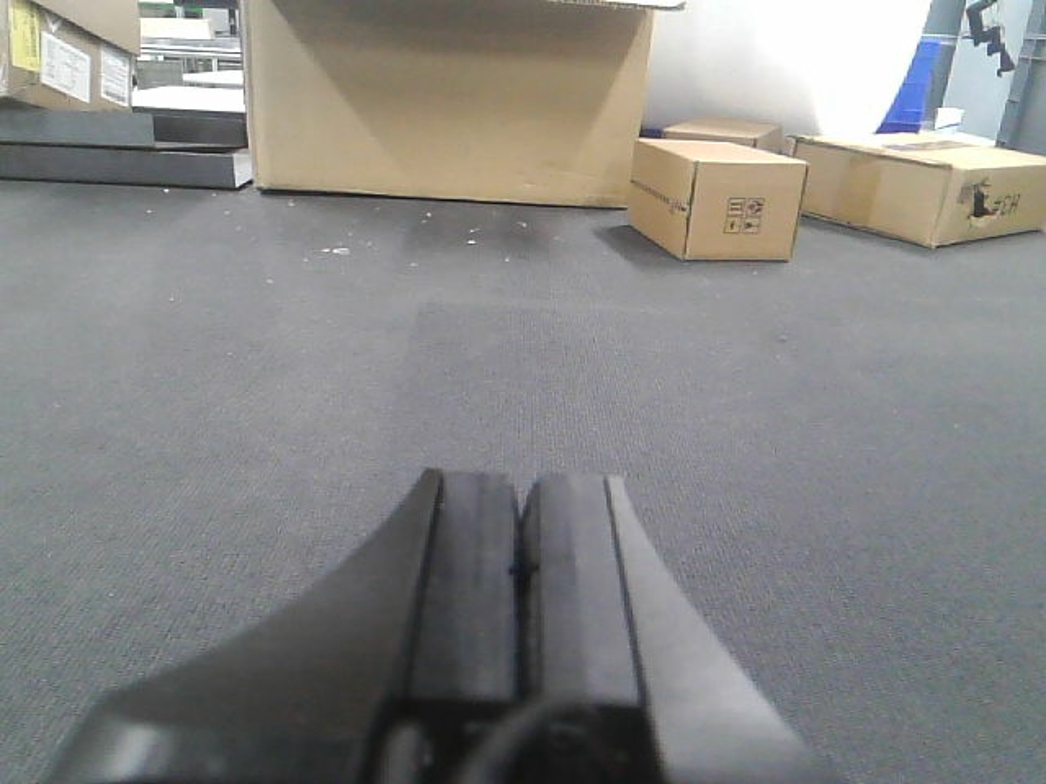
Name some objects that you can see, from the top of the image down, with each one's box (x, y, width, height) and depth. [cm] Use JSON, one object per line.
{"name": "large cardboard box", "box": [0, 0, 141, 111], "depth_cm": 88.1}
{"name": "large cardboard box", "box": [245, 0, 415, 206], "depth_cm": 90.4}
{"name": "small brown cardboard box", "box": [664, 118, 119, 36], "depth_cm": 97.1}
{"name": "large cardboard box", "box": [794, 134, 252, 114], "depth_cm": 85.8}
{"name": "small brown cardboard box", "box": [629, 139, 178, 122], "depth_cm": 73.8}

